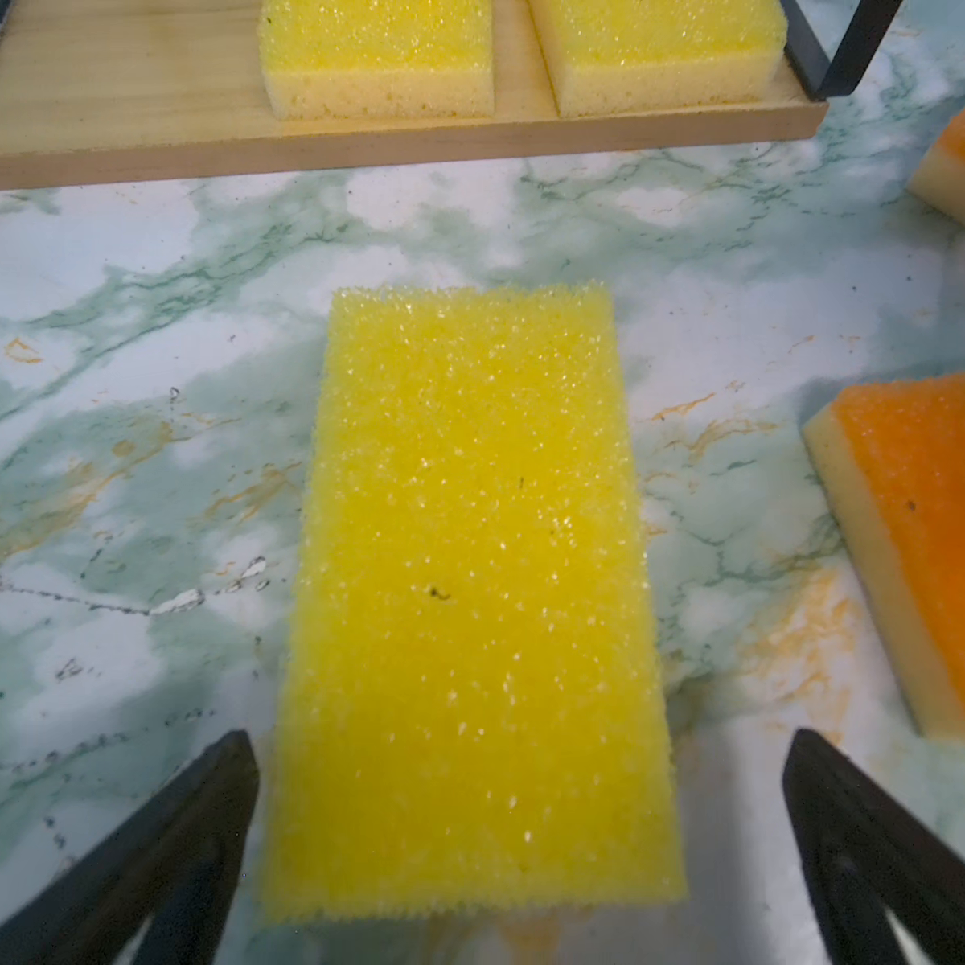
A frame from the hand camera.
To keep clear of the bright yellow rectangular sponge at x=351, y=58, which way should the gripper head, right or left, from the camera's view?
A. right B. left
A

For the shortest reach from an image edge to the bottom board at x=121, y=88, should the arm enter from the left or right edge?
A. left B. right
A

